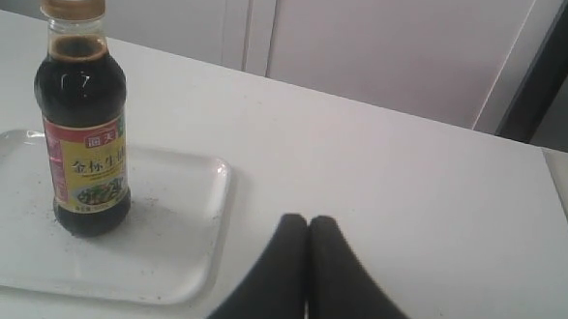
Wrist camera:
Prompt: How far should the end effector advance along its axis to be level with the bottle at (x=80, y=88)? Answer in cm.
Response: About 24.9cm

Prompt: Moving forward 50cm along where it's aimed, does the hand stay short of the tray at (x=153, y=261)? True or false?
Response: False

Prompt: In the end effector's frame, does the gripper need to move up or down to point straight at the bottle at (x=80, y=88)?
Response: Down

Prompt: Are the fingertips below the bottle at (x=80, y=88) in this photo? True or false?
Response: True

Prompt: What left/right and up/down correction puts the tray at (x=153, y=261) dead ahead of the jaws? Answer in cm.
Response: 13.9cm left, 20.0cm down

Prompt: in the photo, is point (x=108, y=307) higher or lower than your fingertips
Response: Lower

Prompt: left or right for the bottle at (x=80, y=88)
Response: Left

